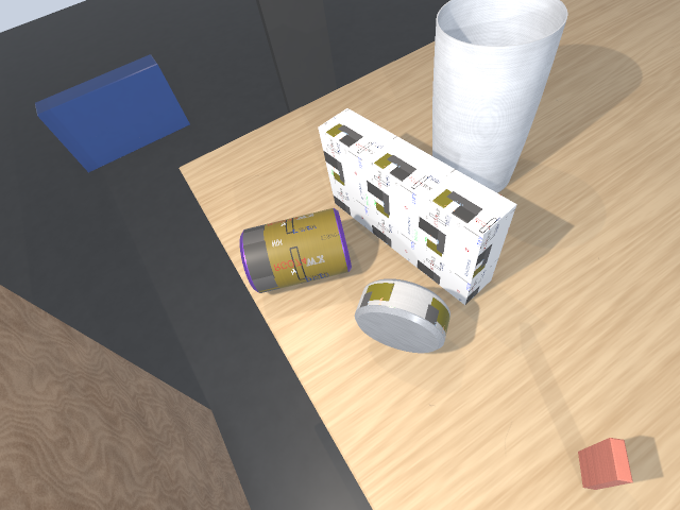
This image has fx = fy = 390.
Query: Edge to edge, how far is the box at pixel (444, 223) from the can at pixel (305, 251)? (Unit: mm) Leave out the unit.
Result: 29
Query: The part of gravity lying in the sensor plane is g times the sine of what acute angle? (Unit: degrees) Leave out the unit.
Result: 36
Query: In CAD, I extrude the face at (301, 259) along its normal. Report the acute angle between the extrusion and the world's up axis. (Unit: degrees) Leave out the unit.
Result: 54
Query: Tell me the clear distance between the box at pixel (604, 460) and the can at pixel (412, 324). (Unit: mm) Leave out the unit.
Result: 129
